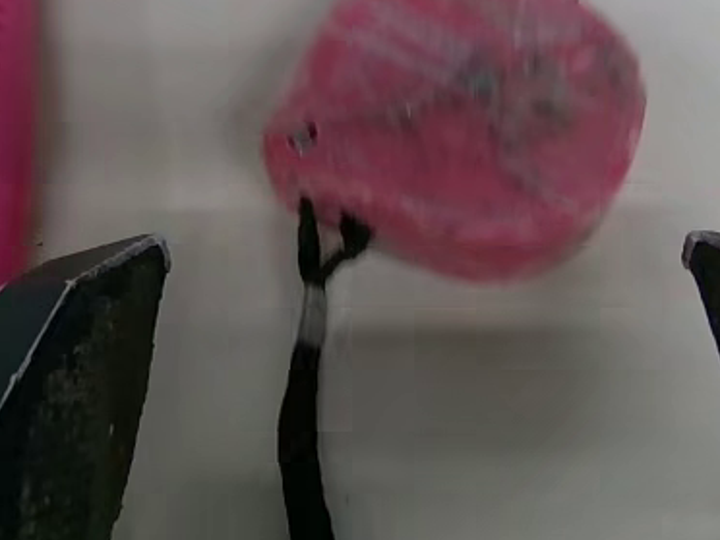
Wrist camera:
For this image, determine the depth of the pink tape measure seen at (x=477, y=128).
11.8cm

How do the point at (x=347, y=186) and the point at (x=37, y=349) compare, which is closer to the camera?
The point at (x=37, y=349)

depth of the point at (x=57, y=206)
12.1cm

